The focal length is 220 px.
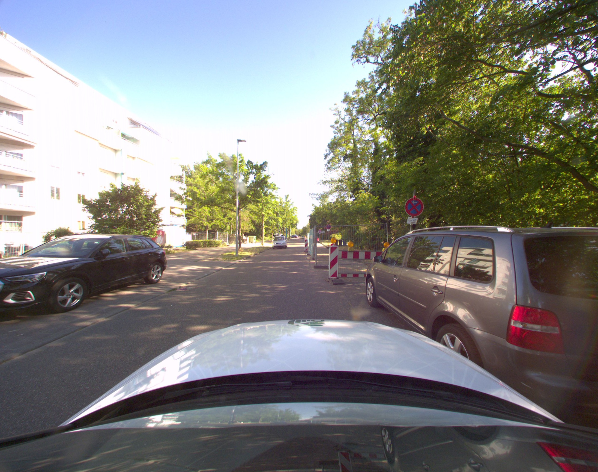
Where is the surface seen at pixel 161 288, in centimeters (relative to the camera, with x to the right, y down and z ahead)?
(-429, 160, 677)

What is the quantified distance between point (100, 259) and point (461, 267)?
723 centimetres

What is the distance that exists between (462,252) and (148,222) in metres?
18.0

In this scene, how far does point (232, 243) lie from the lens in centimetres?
3527

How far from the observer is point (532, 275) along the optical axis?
1741 millimetres

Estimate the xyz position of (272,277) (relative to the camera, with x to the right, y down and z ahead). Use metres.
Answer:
(-1.11, 1.55, 8.13)

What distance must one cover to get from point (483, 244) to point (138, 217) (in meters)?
18.8

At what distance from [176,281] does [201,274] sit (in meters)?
1.35

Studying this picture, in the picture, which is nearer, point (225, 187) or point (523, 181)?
point (523, 181)

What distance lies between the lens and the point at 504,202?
643 centimetres

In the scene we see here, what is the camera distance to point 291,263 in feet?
39.6

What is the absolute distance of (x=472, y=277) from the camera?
2134 millimetres

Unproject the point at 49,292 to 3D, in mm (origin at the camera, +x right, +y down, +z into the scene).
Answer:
(-4988, 1125, 4393)

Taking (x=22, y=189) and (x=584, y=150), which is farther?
(x=22, y=189)

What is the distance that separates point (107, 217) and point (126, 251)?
13879mm

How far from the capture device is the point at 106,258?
562cm

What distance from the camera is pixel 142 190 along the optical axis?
50.1 ft

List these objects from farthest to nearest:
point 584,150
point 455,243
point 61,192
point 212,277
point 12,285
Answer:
1. point 61,192
2. point 212,277
3. point 584,150
4. point 12,285
5. point 455,243

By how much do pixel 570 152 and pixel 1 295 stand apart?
1281cm

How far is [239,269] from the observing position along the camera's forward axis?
34.1ft

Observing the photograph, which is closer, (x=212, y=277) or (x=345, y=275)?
(x=345, y=275)

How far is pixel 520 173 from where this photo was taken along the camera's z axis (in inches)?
273

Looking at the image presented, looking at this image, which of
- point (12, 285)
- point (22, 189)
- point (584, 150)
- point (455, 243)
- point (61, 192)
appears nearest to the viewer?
point (455, 243)
